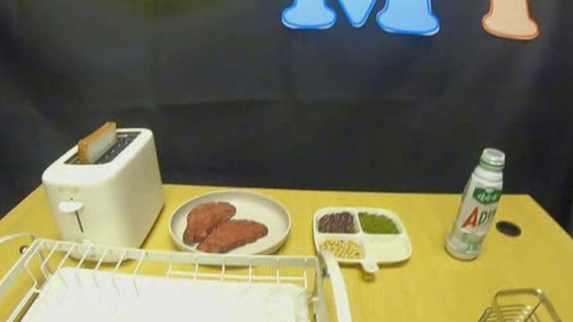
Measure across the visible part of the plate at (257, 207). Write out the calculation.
Actual size ≈ 20.6 cm
Edges: (168, 223), (289, 223)
Size in pixels = 289 − 168 = 121 px
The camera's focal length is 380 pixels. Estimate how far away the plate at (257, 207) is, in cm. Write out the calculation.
Distance from the camera = focal length × actual size ÷ size in pixels = 380 × 20.6 ÷ 121 = 64.7 cm
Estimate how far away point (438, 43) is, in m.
0.772
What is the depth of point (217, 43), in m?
0.777
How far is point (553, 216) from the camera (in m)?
0.930
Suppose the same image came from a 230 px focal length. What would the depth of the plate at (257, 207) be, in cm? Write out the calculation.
Distance from the camera = focal length × actual size ÷ size in pixels = 230 × 20.6 ÷ 121 = 39.2 cm
